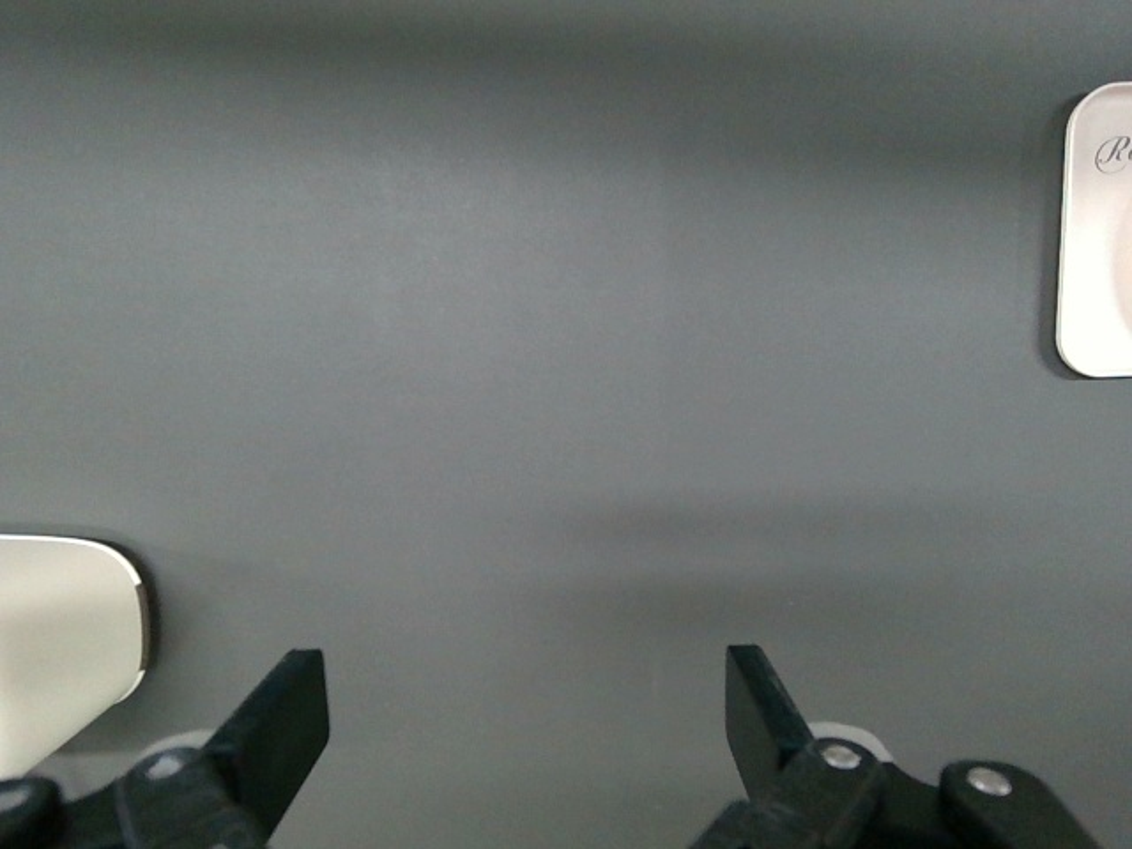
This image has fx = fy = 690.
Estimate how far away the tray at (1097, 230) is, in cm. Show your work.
Actual size ≈ 21.7 cm
Edges: (1093, 91), (1093, 377)
Size in the image = 377 − 91 = 286 px
Distance = focal length × actual size / size in the image = 690 × 21.7 / 286 = 52.4 cm
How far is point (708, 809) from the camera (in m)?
0.576
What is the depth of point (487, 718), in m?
0.560
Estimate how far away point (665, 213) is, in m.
0.519
